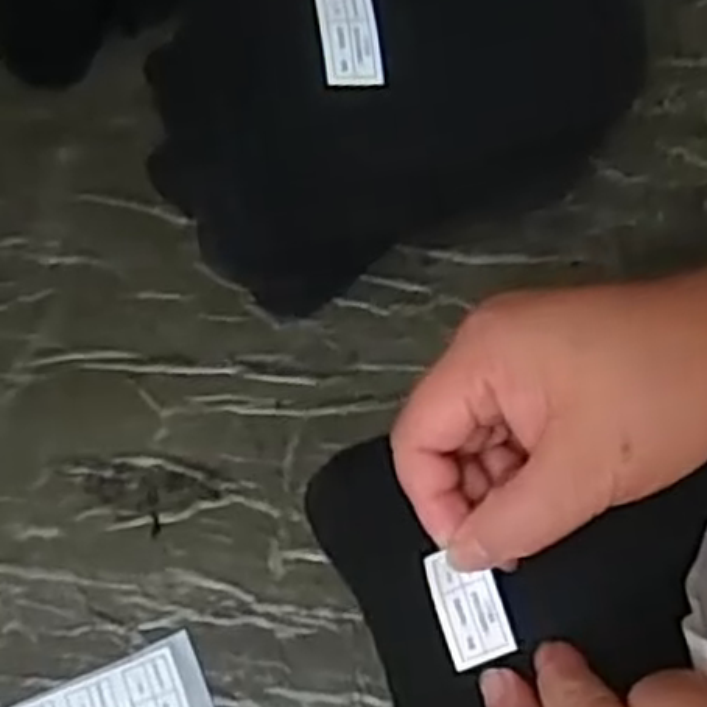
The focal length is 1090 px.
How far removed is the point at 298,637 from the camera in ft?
1.213

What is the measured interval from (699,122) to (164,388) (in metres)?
0.250

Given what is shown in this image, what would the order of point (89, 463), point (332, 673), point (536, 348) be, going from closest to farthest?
point (536, 348) < point (332, 673) < point (89, 463)

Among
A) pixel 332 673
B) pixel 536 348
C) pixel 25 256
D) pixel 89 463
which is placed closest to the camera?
pixel 536 348

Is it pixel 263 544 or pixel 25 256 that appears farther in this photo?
pixel 25 256

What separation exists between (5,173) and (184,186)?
86 mm

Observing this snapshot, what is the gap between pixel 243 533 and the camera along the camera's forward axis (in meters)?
0.388

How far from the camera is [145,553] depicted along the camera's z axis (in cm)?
38.7

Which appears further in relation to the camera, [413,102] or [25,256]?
[25,256]

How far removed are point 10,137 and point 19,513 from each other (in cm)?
17.7

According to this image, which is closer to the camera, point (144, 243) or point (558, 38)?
point (558, 38)

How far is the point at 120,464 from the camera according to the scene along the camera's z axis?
1.326ft

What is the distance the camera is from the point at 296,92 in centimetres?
39.0

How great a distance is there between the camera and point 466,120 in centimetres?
40.2

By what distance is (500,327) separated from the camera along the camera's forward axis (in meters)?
0.318

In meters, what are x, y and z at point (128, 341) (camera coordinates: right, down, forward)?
(-0.089, -0.005, 0.429)

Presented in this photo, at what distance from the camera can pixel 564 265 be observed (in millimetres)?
437

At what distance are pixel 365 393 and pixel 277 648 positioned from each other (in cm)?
10.2

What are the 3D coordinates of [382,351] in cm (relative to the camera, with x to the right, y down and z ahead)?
(1.1, -0.1, 42.2)

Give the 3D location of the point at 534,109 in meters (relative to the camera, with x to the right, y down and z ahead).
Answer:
(0.066, -0.089, 0.407)

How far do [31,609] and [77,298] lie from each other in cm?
12.8

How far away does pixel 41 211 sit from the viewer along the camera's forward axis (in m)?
0.460

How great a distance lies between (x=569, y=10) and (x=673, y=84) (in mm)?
89
